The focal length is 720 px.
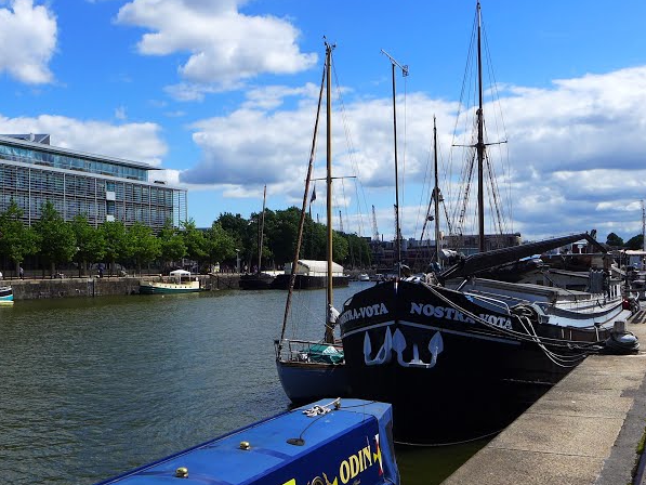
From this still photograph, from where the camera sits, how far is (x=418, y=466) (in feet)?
46.6

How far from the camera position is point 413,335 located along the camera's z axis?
14562 mm

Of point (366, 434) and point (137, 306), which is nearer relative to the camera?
point (366, 434)

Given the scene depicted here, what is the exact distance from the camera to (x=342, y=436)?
8.13 meters

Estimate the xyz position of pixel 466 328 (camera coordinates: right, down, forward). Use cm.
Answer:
(282, 170, 1428)

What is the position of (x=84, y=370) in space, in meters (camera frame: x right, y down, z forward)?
(-8.72, 4.70, 25.99)

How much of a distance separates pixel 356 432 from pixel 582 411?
12.6ft

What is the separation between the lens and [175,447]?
15658 mm

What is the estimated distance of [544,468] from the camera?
7.50 metres

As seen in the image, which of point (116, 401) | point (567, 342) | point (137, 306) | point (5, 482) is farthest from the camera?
point (137, 306)

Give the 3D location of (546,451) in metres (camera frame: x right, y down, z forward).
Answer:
(2.52, 2.36, 8.15)

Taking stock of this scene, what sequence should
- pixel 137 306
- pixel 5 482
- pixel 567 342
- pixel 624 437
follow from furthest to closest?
1. pixel 137 306
2. pixel 567 342
3. pixel 5 482
4. pixel 624 437

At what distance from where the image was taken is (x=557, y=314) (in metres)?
17.4

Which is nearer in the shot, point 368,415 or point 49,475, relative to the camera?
point 368,415

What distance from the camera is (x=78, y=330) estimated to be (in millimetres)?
40702

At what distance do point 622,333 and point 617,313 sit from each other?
675 centimetres

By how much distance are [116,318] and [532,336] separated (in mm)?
38750

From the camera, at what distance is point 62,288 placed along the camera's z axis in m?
76.7

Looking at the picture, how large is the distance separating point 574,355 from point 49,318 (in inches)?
1575

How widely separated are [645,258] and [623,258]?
382cm

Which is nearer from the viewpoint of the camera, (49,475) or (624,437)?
(624,437)

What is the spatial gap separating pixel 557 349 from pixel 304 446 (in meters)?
11.2

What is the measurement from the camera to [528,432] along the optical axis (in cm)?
917
